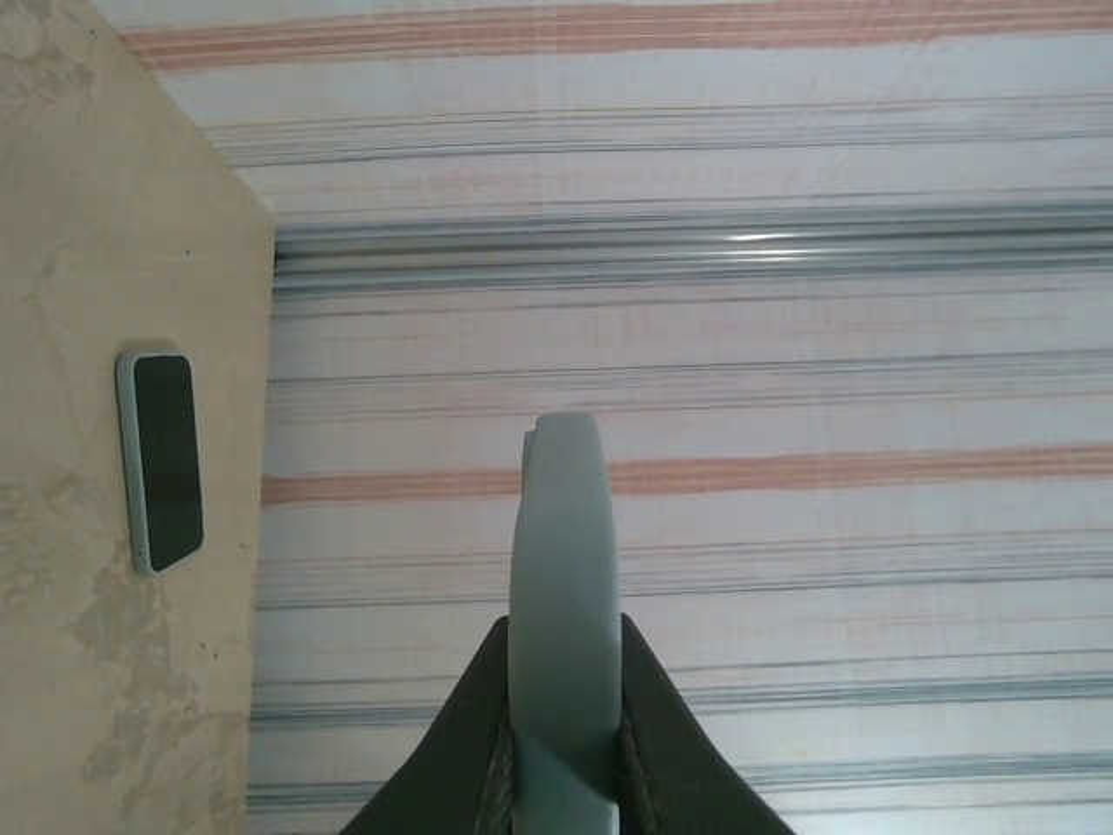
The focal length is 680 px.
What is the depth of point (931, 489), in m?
0.713
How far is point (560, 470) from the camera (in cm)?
8.8
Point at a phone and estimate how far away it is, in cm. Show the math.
Pixel: (152, 381)
Edge pixels: (152, 353), (170, 566)
Apparent size = sqrt((170 - 152)^2 + (566 - 353)^2) = 214 px
True size ≈ 14.8 cm
Distance = focal length * true size / apparent size = 680 * 14.8 / 214 = 47.0 cm
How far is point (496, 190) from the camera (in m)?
0.661
